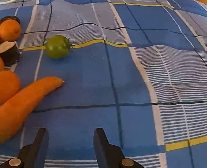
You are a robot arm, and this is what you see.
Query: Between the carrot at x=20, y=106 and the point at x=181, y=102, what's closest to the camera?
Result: the carrot at x=20, y=106
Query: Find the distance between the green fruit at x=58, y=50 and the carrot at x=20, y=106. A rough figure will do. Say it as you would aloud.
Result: nine centimetres
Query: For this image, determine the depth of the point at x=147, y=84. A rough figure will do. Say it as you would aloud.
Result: eighteen centimetres
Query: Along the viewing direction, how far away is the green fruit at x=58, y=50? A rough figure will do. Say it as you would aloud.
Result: nineteen centimetres
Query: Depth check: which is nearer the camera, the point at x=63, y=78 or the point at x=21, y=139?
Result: the point at x=21, y=139
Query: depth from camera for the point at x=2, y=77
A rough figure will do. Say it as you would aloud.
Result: fourteen centimetres
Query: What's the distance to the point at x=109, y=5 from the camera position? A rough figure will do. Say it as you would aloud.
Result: thirty-one centimetres
